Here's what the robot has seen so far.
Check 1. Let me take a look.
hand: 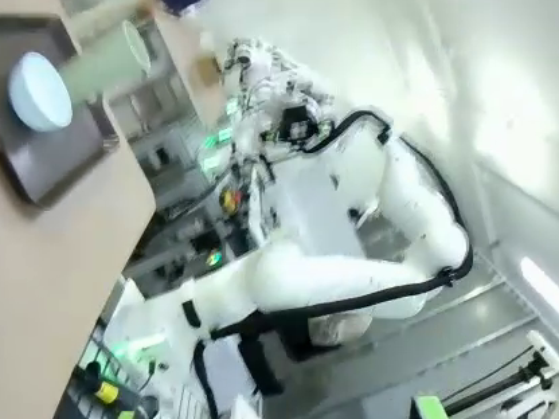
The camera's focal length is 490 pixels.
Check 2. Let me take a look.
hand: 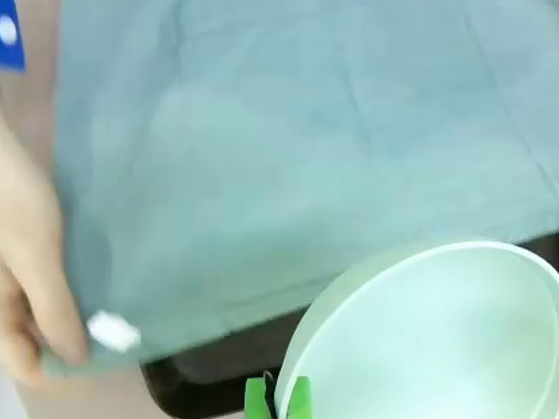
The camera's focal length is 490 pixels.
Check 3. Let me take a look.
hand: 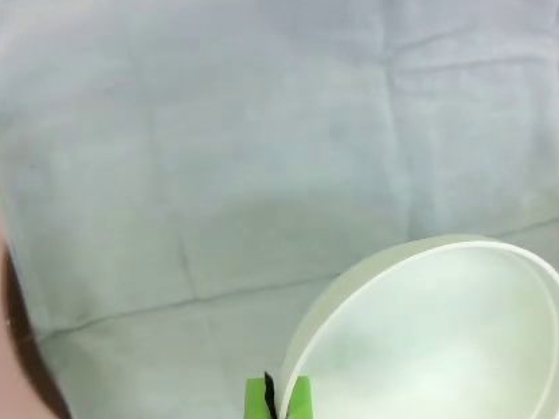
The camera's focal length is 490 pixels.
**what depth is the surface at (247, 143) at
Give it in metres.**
0.23

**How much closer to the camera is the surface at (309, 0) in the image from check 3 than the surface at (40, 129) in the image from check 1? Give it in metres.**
0.40

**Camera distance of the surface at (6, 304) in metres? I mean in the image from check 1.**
0.46

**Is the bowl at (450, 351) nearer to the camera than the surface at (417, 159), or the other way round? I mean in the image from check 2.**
bowl at (450, 351)

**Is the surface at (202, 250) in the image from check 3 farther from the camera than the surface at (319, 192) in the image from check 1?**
no

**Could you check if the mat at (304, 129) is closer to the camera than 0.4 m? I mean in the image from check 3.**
yes

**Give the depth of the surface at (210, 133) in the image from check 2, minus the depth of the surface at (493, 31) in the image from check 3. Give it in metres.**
0.12

